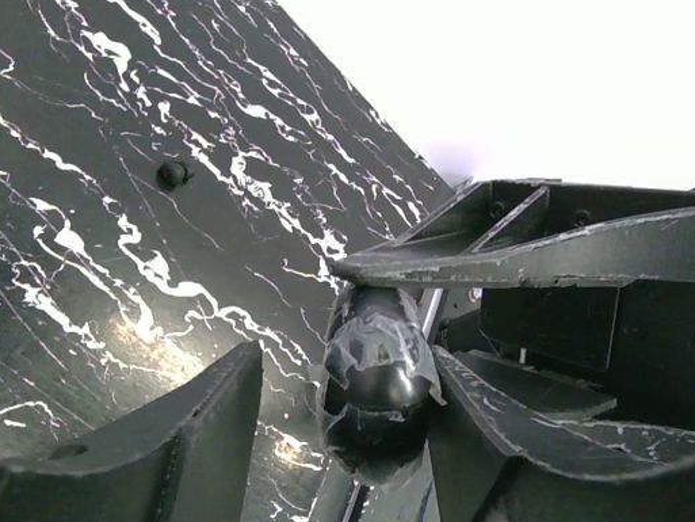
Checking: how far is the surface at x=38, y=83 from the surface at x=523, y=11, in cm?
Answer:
Estimated: 51.4 cm.
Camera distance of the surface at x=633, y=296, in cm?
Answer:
The depth is 16.2 cm.
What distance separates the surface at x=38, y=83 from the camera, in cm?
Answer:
Looks like 39.0 cm.
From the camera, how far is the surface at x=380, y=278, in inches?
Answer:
Looks like 5.4 in.
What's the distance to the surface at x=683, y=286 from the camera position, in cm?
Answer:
Close to 15.2 cm.
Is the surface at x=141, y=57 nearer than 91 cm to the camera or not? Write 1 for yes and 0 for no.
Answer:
1
